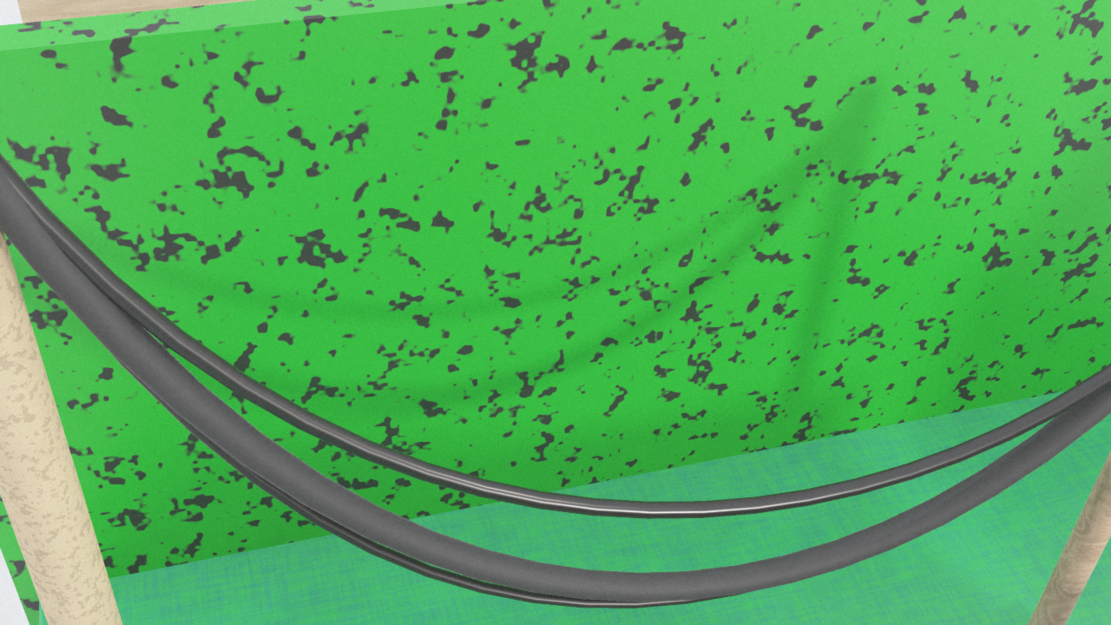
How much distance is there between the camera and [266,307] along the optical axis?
61.5 cm

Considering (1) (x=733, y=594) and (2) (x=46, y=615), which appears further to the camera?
(1) (x=733, y=594)

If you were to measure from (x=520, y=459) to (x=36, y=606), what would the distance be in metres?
0.273

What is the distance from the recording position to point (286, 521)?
71.7 centimetres

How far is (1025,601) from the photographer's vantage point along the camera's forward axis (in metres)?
0.720

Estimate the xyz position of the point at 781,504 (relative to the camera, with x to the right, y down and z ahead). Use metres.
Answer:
(0.088, 0.075, 0.508)

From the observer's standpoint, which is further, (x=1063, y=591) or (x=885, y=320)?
(x=885, y=320)

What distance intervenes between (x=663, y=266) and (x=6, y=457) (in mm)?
360

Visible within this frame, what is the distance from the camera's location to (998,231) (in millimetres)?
727

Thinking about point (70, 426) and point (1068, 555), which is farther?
point (70, 426)

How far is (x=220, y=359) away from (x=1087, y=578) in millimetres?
402

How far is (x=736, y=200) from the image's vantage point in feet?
2.150

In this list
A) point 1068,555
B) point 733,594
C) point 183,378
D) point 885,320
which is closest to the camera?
point 183,378

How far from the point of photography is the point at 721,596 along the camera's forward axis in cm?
54.3

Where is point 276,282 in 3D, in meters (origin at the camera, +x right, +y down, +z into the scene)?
(-0.130, -0.014, 0.607)

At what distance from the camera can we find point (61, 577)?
1.431ft

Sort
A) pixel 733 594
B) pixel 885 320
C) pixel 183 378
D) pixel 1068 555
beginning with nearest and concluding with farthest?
pixel 183 378 < pixel 733 594 < pixel 1068 555 < pixel 885 320

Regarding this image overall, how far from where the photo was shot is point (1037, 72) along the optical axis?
657 mm

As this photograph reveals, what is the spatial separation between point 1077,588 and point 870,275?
206mm

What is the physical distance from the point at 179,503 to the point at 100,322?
33.0 centimetres

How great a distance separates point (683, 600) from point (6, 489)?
0.866ft

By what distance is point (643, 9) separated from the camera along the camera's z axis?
0.567m

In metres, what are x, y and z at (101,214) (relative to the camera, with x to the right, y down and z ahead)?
(-0.194, -0.042, 0.557)
